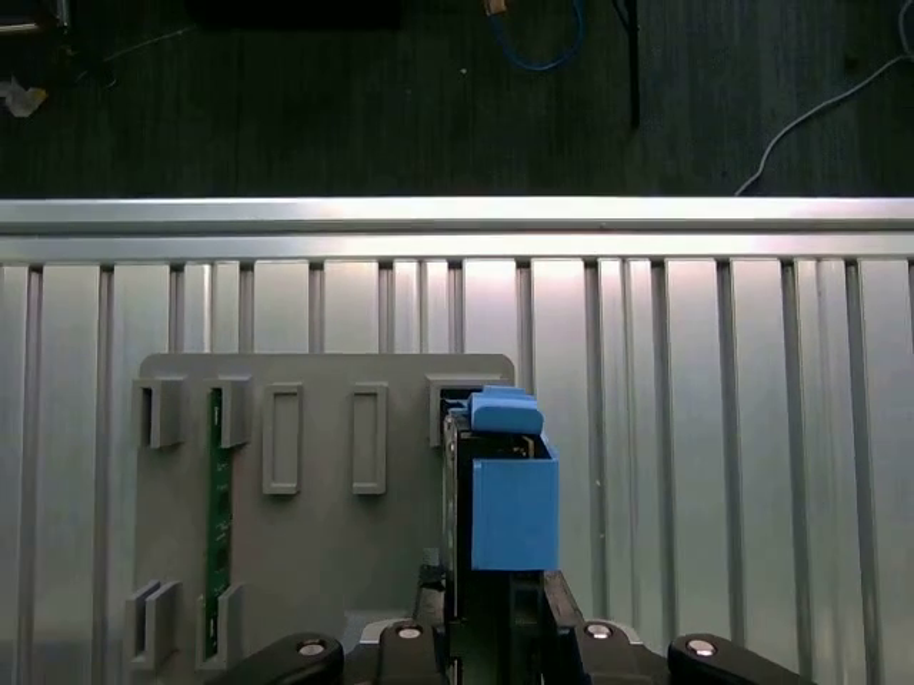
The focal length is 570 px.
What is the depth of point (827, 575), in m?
0.33
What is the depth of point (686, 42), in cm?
120.2
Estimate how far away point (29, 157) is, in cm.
114.3
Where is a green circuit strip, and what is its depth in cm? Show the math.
Position in the image: (220, 455)
Endpoints: (215, 654), (221, 393)
Apparent span = sqrt((221 - 215)^2 + (654 - 393)^2) = 261 px
Physical span: about 13.2 cm
Distance from the camera = focal length * physical span / apparent span = 570 * 13.2 / 261 = 28.8 cm
